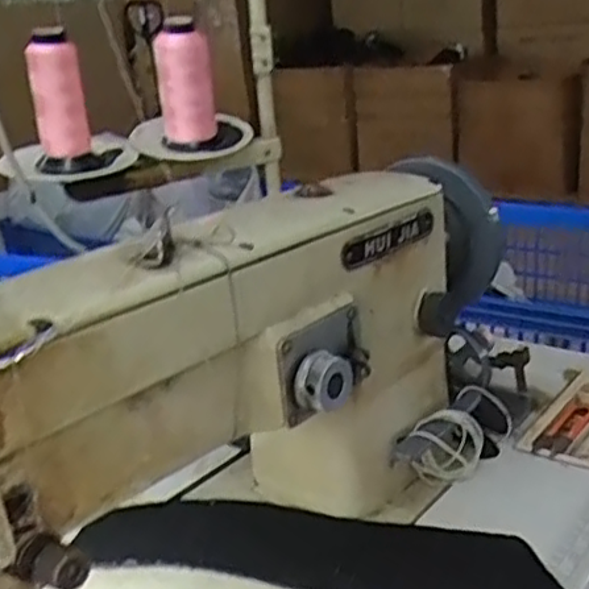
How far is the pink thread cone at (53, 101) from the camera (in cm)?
71.8
